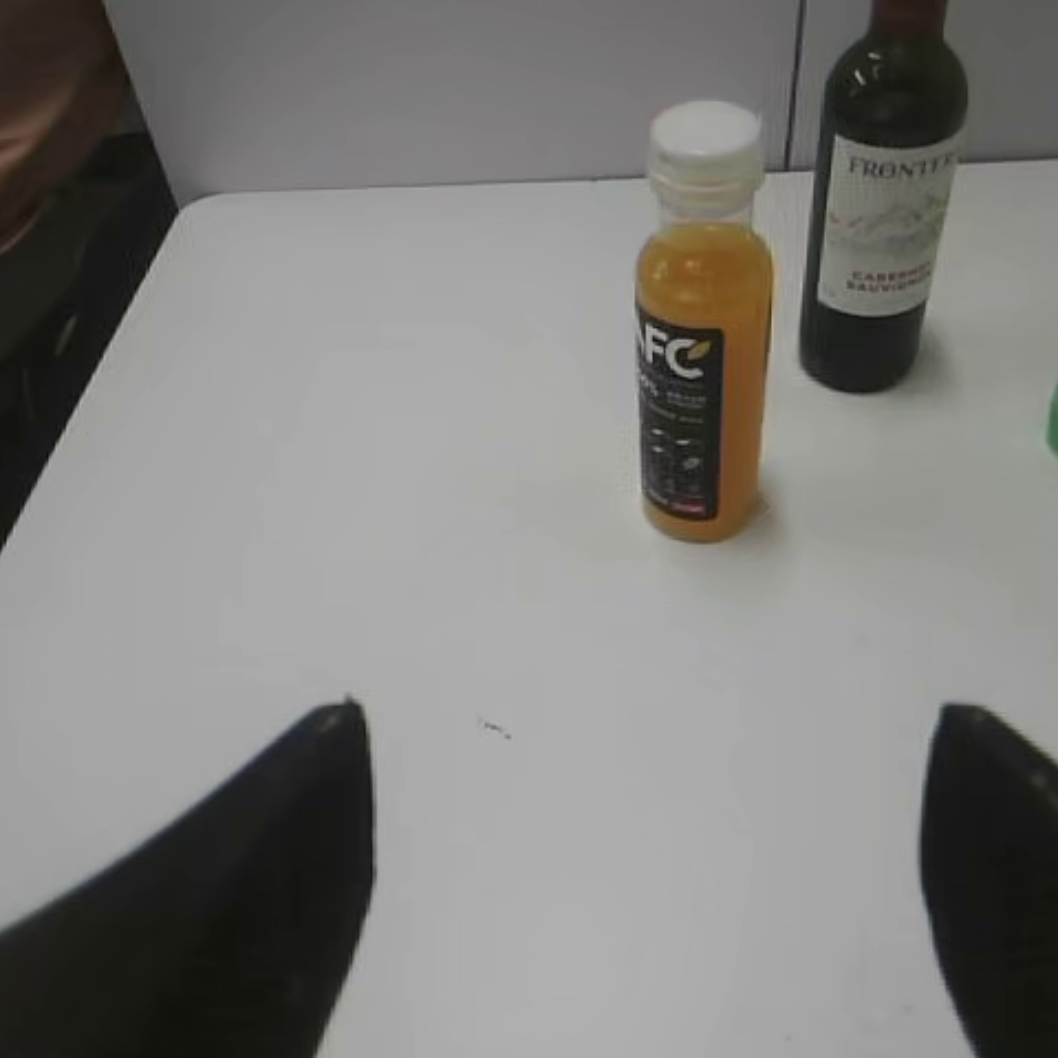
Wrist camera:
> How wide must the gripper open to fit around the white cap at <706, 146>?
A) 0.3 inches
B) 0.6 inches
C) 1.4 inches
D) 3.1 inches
C
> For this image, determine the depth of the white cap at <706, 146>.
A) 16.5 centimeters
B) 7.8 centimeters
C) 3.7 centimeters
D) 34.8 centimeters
D
